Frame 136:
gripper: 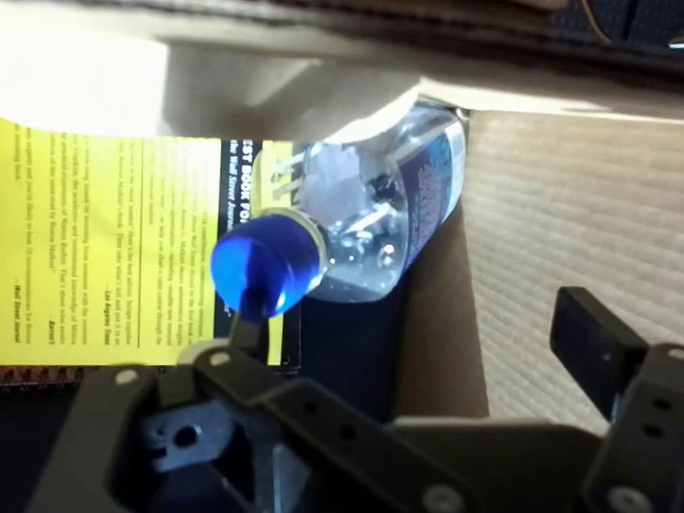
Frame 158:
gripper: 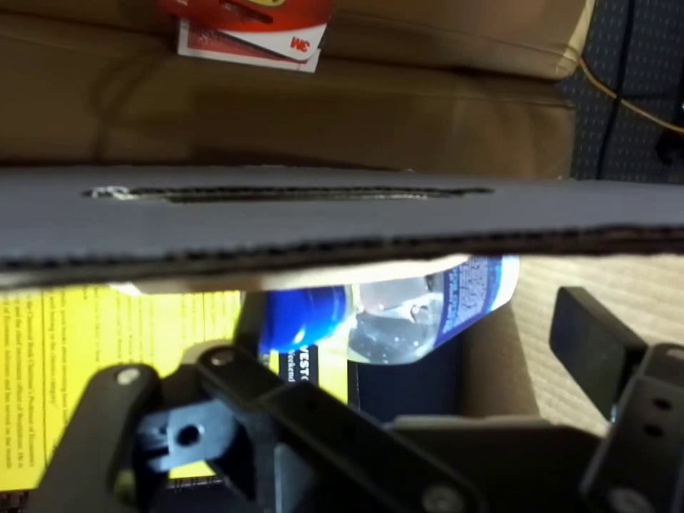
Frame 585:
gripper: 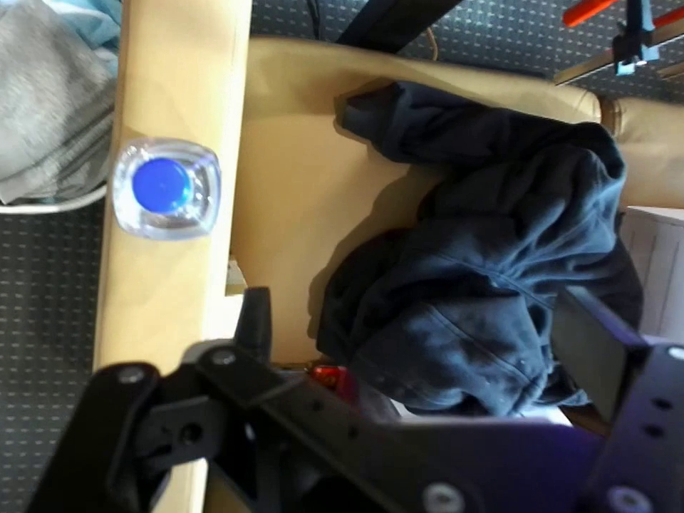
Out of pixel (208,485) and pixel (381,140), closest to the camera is pixel (208,485).
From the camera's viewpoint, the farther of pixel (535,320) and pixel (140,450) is pixel (535,320).
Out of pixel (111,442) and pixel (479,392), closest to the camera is pixel (111,442).
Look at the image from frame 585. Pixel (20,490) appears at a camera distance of 1073mm.
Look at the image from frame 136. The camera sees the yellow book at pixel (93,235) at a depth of 239mm.
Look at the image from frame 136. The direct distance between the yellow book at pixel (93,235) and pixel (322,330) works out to 138mm.
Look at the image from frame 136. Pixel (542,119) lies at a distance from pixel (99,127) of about 192mm.
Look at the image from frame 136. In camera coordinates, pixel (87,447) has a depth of 86mm.
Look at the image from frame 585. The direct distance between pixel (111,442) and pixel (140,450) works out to 7mm.
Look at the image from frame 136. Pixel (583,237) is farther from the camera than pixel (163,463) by 107mm.
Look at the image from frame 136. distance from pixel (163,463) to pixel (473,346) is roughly 207mm
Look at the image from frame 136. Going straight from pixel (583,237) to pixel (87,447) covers 197mm.
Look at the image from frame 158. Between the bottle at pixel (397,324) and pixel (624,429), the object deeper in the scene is the bottle at pixel (397,324).
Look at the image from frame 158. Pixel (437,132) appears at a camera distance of 393mm.
